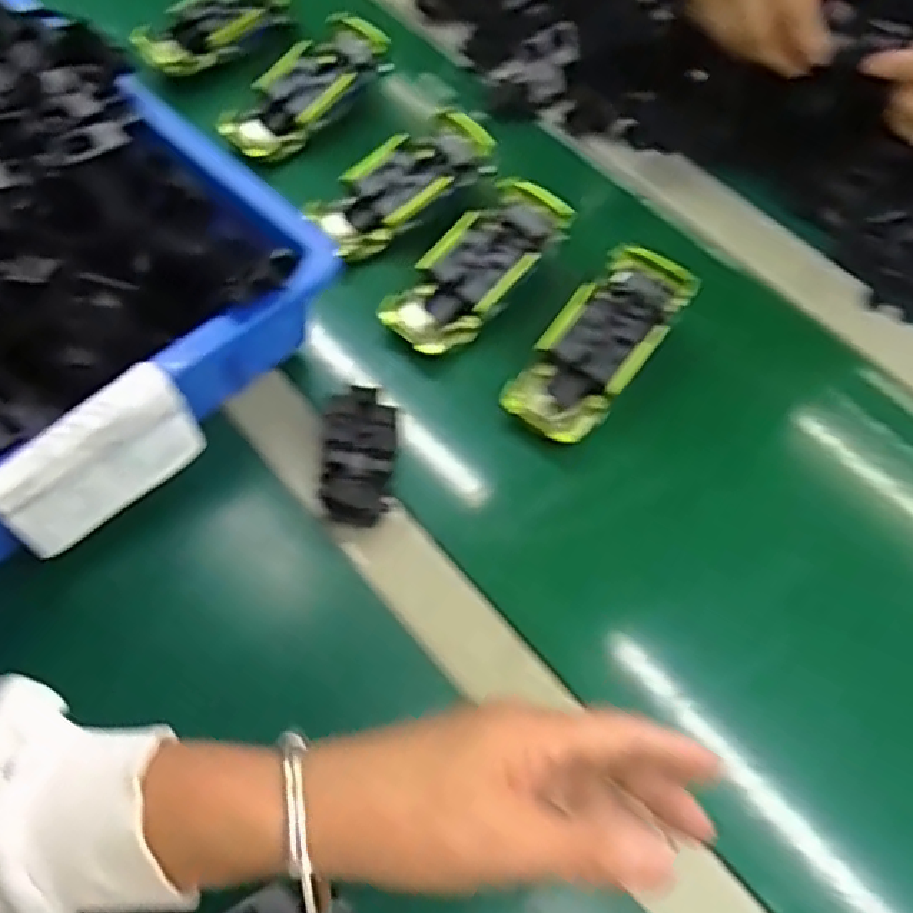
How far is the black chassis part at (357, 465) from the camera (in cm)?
45.8
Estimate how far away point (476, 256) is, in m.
0.51
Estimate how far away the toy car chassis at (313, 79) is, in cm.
60.2
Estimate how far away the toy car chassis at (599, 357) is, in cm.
48.6
